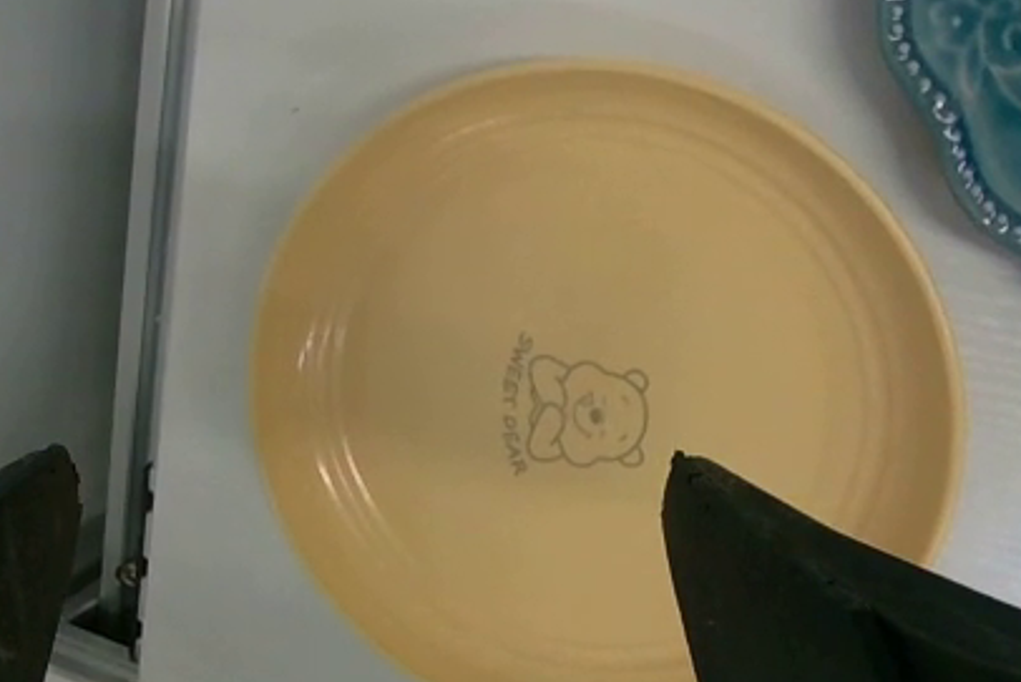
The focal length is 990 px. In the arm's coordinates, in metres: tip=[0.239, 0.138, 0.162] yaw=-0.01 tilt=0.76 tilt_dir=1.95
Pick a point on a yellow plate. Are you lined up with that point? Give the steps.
Yellow plate: at (579, 270)
Where the gripper would land if lowered straight down: (571, 328)
Error right in the image ≈ 0.003 m
Error up in the image ≈ 0.017 m
Image right, in the arm's axes = (cos(yaw), sin(yaw)) = (cos(-0.01), sin(-0.01)) = (1.000, -0.010)
Image up, in the arm's axes = (-sin(yaw), cos(yaw)) = (0.010, 1.000)
Move = error right × image right + error up × image up = 0.003 × (1.000, -0.010) + 0.017 × (0.010, 1.000) = (0.003, 0.017) m
Goal = tip + move = (0.239, 0.138) + (0.003, 0.017) = (0.242, 0.155) m
Distance to move = √(0.003² + 0.017²) = 0.017 m
Lined up (within 0.02 m)? 0.017 < 0.02, so yes
